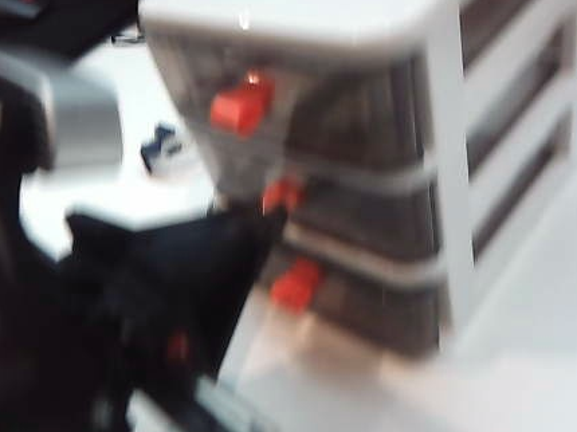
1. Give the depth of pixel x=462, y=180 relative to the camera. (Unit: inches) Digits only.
9.4
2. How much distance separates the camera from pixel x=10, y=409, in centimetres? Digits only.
17.4
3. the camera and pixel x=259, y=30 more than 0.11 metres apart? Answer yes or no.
yes
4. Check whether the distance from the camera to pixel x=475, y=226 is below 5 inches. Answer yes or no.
no
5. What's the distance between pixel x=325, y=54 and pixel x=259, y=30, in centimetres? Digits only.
3.0
